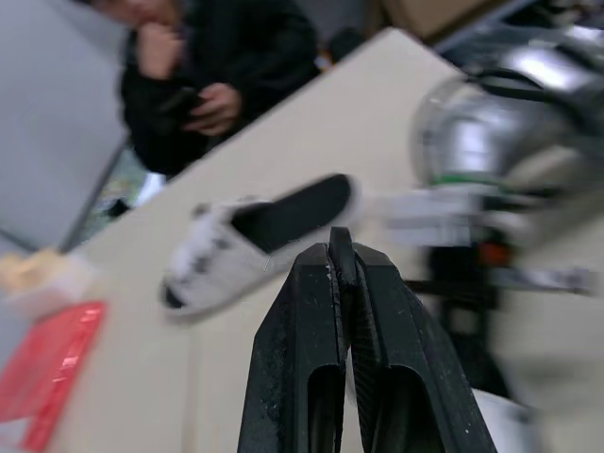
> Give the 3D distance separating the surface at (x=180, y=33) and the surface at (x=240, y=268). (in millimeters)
786 millimeters
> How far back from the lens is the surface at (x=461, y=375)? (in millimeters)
62 millimeters
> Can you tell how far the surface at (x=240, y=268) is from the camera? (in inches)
15.4 inches
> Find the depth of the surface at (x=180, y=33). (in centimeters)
92.2 centimeters
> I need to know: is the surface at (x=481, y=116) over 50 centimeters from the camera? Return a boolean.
false
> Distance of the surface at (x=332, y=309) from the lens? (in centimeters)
6.9 centimeters
